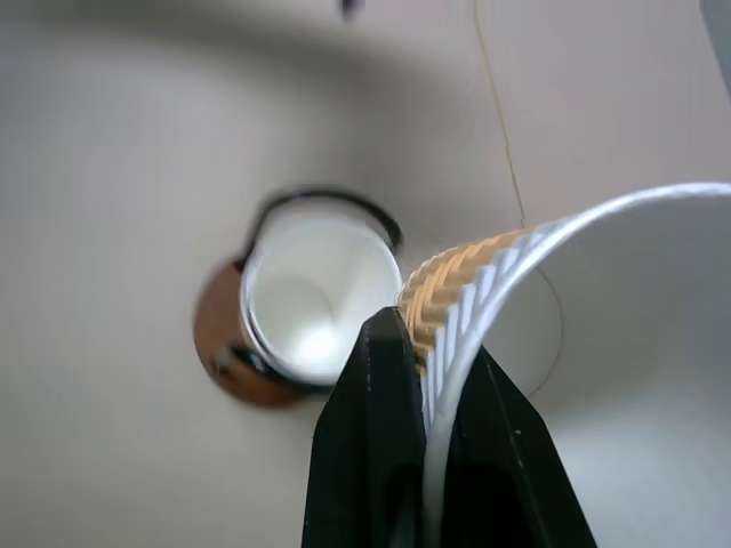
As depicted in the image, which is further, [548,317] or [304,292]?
[304,292]

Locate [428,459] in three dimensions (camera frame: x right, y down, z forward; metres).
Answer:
(0.009, 0.025, 0.060)

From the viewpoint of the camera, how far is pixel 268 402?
28.5 cm

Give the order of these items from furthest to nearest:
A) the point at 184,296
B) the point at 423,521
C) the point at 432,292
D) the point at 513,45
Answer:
the point at 513,45
the point at 184,296
the point at 432,292
the point at 423,521

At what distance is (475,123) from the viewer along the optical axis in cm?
42.4

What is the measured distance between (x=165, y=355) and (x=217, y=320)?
0.122ft

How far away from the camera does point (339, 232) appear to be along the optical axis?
0.713 feet

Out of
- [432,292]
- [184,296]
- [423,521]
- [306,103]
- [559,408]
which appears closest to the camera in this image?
[423,521]

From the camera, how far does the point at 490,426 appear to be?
0.062 metres

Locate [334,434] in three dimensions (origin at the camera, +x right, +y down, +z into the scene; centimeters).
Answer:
(-0.4, 2.2, 6.2)

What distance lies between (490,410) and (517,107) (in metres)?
0.454

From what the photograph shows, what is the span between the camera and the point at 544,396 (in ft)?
0.411

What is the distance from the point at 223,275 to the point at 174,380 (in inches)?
2.80

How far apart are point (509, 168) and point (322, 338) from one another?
0.256 m

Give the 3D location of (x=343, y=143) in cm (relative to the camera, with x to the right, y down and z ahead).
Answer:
(-1.4, -10.5, 35.6)

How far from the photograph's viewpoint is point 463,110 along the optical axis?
421 mm

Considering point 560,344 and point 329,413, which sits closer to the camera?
point 329,413

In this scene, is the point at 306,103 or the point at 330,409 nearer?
the point at 330,409

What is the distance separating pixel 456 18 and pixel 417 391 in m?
0.478

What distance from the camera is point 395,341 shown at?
0.073 meters

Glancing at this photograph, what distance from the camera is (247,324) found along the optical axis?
206 millimetres

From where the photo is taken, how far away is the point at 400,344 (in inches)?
2.86
